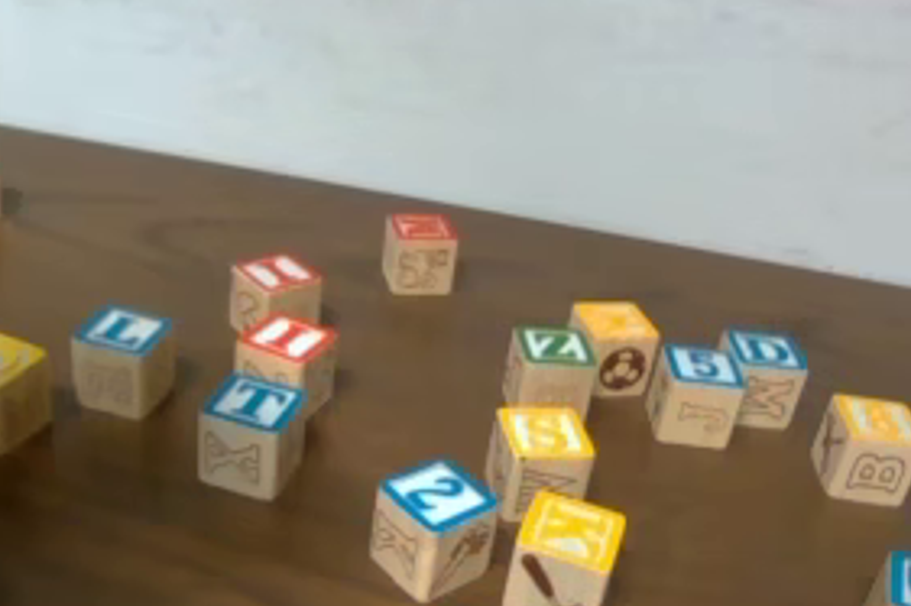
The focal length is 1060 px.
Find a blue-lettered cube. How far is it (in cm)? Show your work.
Location: (251, 426)
Endpoints: (237, 489), (264, 383)
Span in pixels = √((264 - 237)² + (489 - 383)²) = 109 px
True span ≈ 3.9 cm
Distance from the camera = focal length × true span / span in pixels = 1060 × 3.9 / 109 = 37.9 cm
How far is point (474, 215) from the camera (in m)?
0.611
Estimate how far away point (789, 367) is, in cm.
43.6
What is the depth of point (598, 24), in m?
0.556
